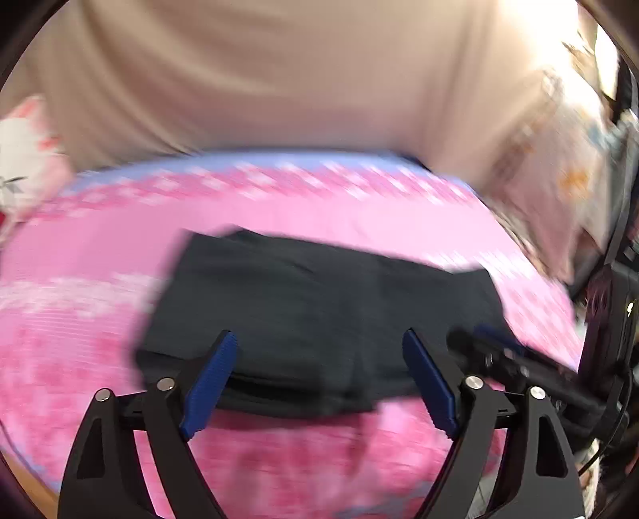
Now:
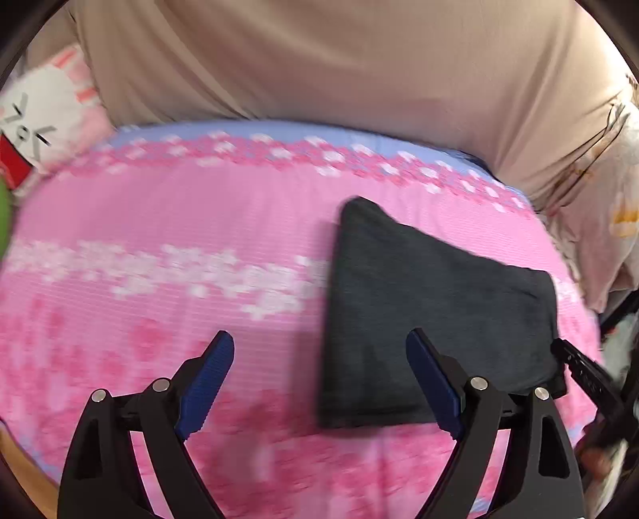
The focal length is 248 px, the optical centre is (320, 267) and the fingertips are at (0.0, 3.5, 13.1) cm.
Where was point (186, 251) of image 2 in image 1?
[138, 278]
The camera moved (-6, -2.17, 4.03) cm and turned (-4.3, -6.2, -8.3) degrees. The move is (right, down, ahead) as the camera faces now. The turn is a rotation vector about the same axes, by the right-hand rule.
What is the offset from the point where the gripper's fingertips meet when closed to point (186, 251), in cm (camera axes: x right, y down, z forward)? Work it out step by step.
Same point in image 1: (138, 278)
Lens distortion: too large to triangulate
Depth by eye ≈ 23.1 cm
Right of the camera ≈ -14.0 cm
Down from the camera ≈ -1.7 cm
From the fingertips = (right, down, depth) - fingertips = (-14.0, -1.7, 23.1) - (0.0, 3.5, 13.1) = (-14.0, -5.2, 10.0) cm
Between the fingers? no
